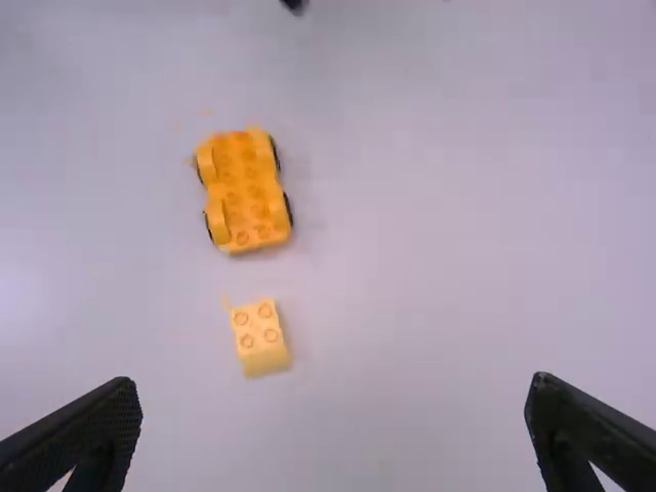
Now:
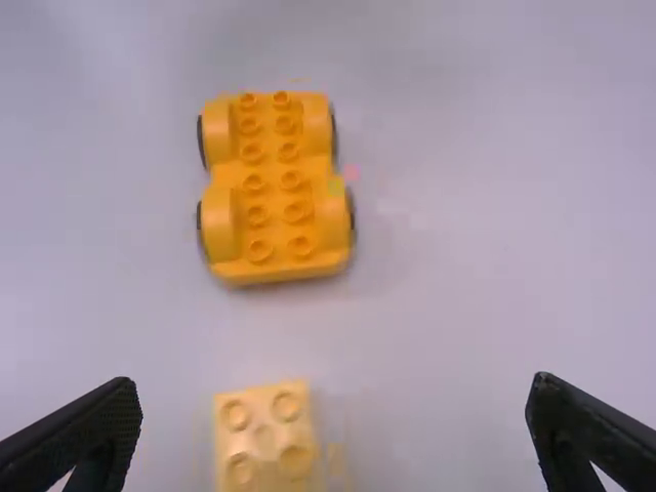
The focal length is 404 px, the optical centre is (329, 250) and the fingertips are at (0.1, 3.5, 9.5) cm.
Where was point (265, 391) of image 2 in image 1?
[254, 306]
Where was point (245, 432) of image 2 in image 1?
[246, 324]
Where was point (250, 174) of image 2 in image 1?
[228, 191]
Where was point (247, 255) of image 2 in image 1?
[235, 240]
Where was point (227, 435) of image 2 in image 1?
[237, 327]
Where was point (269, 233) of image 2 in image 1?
[244, 225]
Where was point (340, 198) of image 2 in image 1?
[282, 199]
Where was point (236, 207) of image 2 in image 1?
[225, 212]
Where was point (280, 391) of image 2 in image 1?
[262, 304]
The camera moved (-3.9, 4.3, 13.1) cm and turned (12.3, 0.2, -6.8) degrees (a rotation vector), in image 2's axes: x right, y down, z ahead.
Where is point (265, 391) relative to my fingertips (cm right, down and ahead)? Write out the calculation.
In image 1: (254, 306)
Lens distortion: small
Without the rotation = (254, 306) rotated by (-12.3, -0.2, 6.8) degrees = (237, 388)
Disparity in x = 237 - 265 = -28 px
Pixels from centre = 237 - 329 = -92 px
Depth = (focal length * move right - pixels from centre * move ahead) / disparity = (404 * (-3.9) - (-92) * 13.1) / (-28) = (-1575.6 - (-1205.2)) / (-28) = -370.4 / (-28) = 13.2 cm
Right of the camera = (x - centre x) * depth / focal length = (265 - 329) * 13.2 / 404 = -2.1 cm
Down from the camera = (y - centre y) * depth / focal length = (391 - 250) * 13.2 / 404 = 4.6 cm
Offset = (right, down, depth) - fingertips = (-2.1, 4.6, 13.2) - (0.1, 3.5, 9.5) = (-2.2, 1.1, 3.7) cm
Between the fingers? no
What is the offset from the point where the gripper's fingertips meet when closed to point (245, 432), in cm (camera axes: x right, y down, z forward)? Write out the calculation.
In image 1: (246, 324)
Lens distortion: small, but the shift is too small to rely on once the turn is undone
Depth ≈ 12.7 cm
Right of the camera = (x - centre x) * depth / focal length = (245 - 329) * 12.7 / 404 = -2.6 cm
Down from the camera = (y - centre y) * depth / focal length = (432 - 250) * 12.7 / 404 = 5.7 cm
Offset = (right, down, depth) - fingertips = (-2.6, 5.7, 12.7) - (0.1, 3.5, 9.5) = (-2.7, 2.2, 3.2) cm
Between the fingers? no
